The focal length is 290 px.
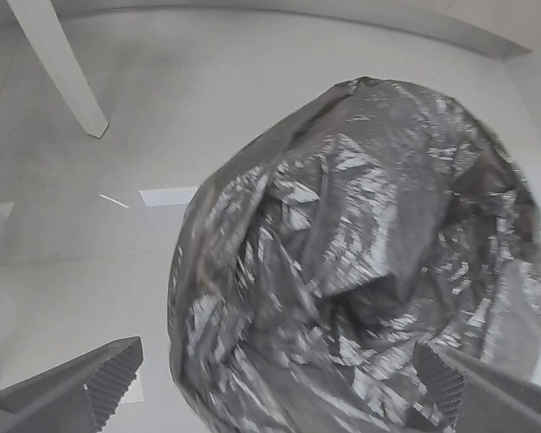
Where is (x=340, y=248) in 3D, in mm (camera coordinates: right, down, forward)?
(29, 13, 120)

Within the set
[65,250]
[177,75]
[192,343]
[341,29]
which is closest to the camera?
[192,343]

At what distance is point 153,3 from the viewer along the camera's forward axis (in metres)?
0.448

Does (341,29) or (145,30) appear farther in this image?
(341,29)

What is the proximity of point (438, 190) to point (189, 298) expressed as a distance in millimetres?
155

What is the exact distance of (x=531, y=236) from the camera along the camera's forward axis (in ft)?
0.586

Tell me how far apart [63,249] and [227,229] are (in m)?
0.324

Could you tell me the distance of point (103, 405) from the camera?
0.231 ft

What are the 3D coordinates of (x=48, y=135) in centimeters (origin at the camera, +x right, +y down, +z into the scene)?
(-32.8, -11.6, 35.7)

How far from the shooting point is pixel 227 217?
12.2 cm

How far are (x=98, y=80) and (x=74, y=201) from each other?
20.4 centimetres

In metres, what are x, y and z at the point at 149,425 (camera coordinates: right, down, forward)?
(-0.147, 0.256, 0.296)

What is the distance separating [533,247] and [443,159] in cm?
10.8

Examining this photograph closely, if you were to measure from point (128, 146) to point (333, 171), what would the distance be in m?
0.352

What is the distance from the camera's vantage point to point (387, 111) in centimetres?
15.6

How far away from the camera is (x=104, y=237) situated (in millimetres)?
344

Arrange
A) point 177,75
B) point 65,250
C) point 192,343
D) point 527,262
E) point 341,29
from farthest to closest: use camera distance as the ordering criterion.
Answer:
point 341,29, point 177,75, point 65,250, point 527,262, point 192,343

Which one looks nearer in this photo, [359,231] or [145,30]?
[359,231]

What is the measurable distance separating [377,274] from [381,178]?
44 mm

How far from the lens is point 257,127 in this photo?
1.431 ft

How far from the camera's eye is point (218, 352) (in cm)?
11.5

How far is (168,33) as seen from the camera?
0.450 m

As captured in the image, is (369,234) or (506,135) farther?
(506,135)
